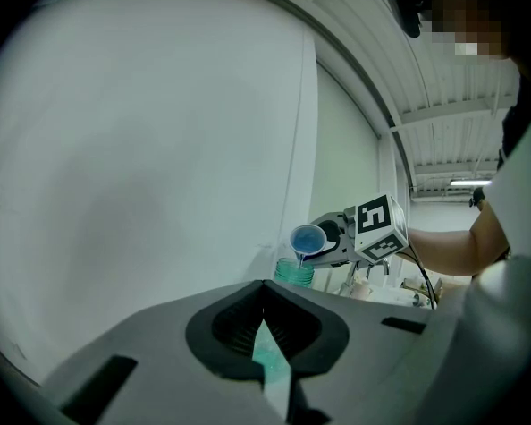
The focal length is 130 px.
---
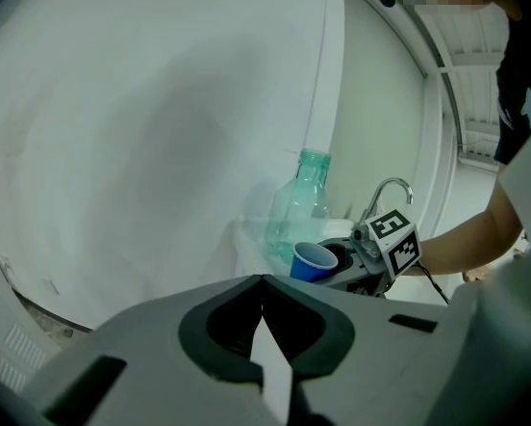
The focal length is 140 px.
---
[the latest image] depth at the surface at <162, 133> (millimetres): 253
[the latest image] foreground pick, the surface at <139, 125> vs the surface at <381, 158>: surface at <139, 125>
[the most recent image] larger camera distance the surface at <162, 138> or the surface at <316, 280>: surface at <162, 138>
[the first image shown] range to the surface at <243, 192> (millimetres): 287
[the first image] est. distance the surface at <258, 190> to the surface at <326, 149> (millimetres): 611
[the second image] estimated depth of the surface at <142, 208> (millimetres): 292
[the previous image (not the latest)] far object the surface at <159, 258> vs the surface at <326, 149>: surface at <326, 149>
